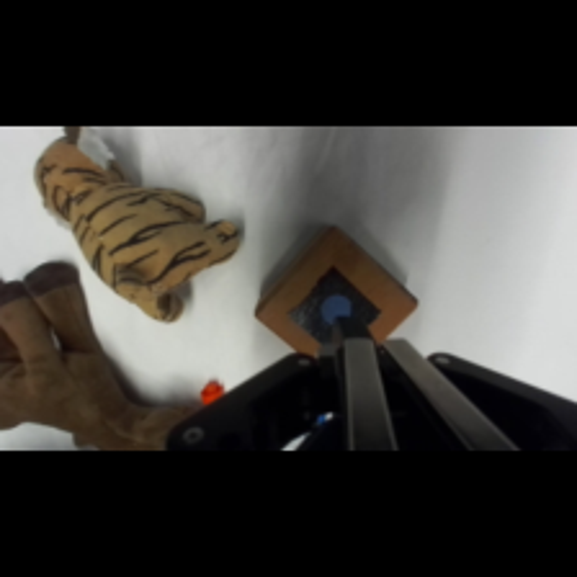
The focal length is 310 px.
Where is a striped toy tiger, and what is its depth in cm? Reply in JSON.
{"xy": [130, 233], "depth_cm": 18.2}
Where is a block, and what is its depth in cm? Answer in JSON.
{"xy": [338, 292], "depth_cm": 22.4}
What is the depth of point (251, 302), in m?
0.27
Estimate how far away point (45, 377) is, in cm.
22.8
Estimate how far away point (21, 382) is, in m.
0.23
